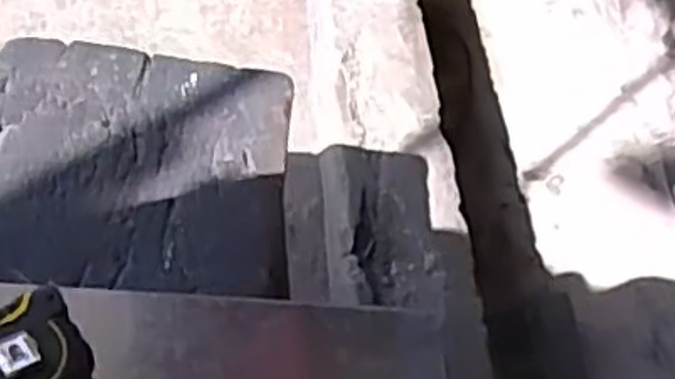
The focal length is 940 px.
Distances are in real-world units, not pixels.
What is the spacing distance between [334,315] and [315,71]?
864mm

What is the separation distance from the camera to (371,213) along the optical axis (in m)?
1.121

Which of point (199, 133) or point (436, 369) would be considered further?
point (199, 133)

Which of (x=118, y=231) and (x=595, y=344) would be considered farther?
(x=595, y=344)

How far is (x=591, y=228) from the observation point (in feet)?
5.597

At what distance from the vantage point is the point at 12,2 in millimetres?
1507

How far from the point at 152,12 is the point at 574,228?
825 mm

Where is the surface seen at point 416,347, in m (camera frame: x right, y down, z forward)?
(0.051, 0.102, 0.610)

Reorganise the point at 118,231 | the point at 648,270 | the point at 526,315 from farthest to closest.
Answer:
the point at 648,270 > the point at 526,315 > the point at 118,231

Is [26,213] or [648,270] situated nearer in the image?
[26,213]

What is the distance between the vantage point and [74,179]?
0.681 metres

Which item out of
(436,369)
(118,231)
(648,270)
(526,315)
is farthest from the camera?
(648,270)

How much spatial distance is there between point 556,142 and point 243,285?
131.7 centimetres

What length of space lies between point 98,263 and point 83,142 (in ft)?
0.375

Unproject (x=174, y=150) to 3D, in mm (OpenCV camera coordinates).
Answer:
(-127, -30, 725)

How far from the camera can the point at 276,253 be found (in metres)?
0.660

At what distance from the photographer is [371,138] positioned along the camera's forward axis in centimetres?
120.6

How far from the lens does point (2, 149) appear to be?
2.282 ft

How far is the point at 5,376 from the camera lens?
1.684 ft

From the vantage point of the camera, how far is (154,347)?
1.935 feet

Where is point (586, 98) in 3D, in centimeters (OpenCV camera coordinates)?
(50.2, -18.3, 196.5)

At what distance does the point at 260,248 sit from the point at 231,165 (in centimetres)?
8.9

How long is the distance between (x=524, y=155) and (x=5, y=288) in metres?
1.356
